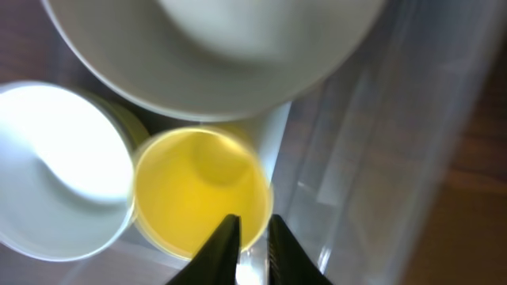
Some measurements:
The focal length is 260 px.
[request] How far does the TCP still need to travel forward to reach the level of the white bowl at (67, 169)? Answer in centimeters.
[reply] 11.3 centimeters
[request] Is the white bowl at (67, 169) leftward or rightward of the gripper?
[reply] left
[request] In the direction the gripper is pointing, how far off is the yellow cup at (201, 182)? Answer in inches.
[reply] 4.1 inches
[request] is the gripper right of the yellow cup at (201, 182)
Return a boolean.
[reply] true
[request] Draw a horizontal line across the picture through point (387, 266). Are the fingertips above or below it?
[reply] above
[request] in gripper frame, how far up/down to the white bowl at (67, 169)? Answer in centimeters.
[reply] 4.0 centimeters down
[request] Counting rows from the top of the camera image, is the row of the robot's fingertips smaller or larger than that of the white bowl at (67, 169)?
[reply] larger
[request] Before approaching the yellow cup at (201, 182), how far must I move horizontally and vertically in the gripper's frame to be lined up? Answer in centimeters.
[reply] 4.1 centimeters to the left, then 4.6 centimeters down
